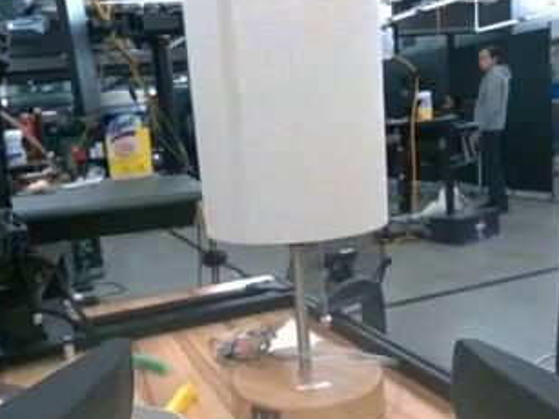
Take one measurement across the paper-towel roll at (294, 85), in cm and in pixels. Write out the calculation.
Real size ≈ 13.9 cm
Edges: (191, 89), (380, 83)
Size in pixels = √((380 - 191)² + (89 - 83)²) = 189 px
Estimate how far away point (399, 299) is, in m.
3.627
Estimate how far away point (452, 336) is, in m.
3.007
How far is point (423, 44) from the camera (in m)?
5.030
